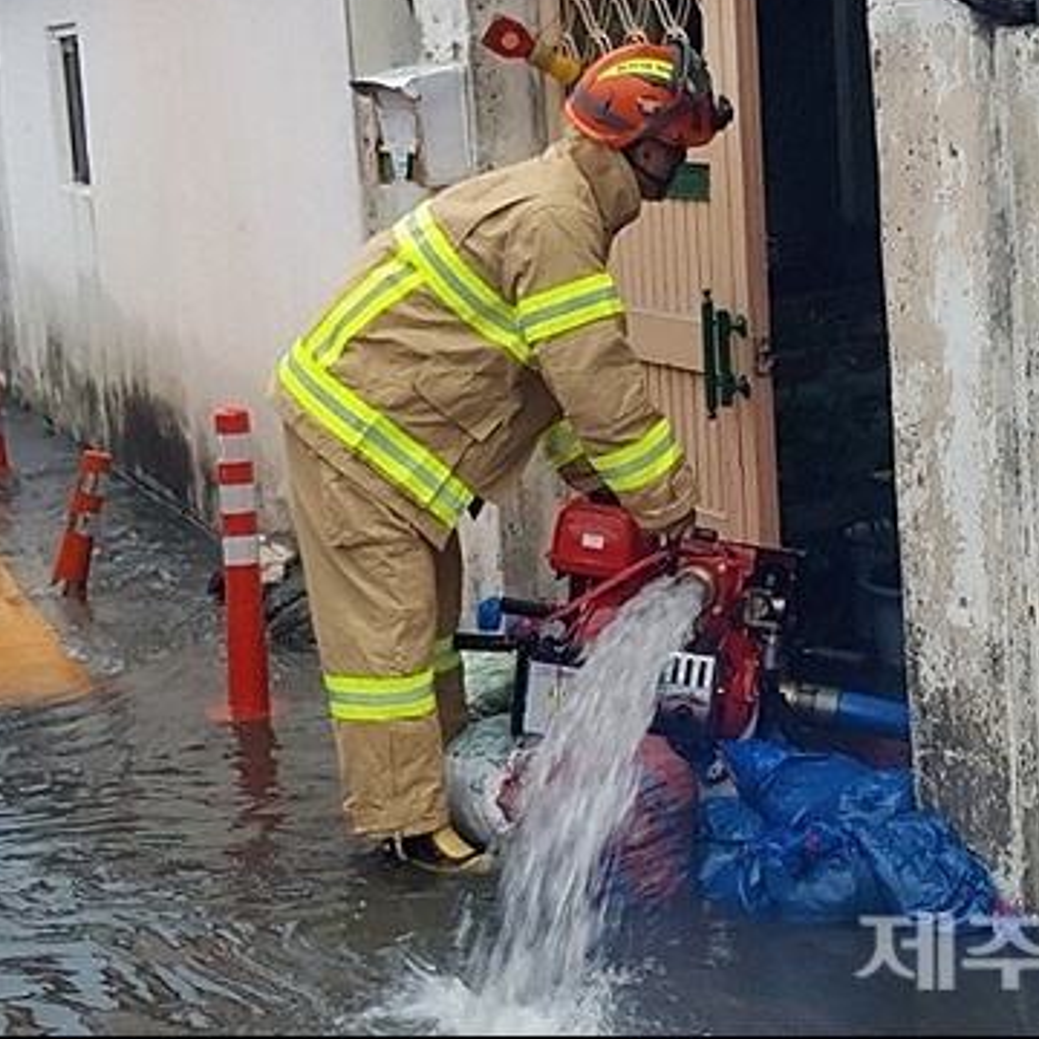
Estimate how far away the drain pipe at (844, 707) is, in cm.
569.9
